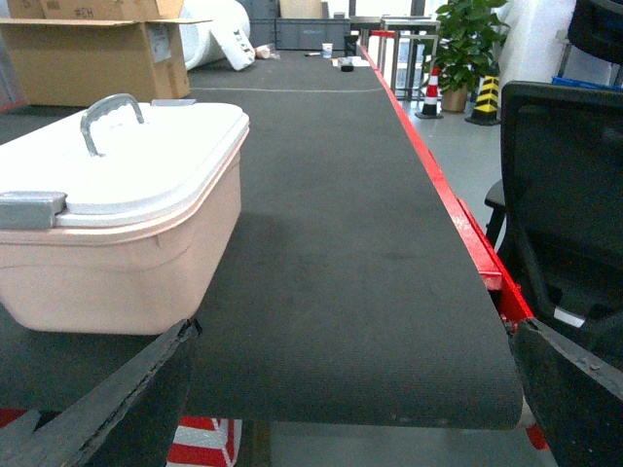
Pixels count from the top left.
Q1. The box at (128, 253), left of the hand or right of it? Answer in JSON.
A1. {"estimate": "left"}

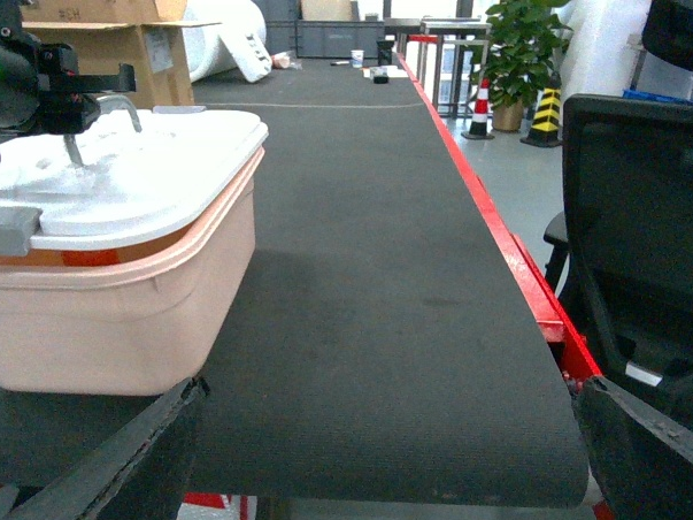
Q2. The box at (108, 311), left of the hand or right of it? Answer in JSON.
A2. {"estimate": "left"}

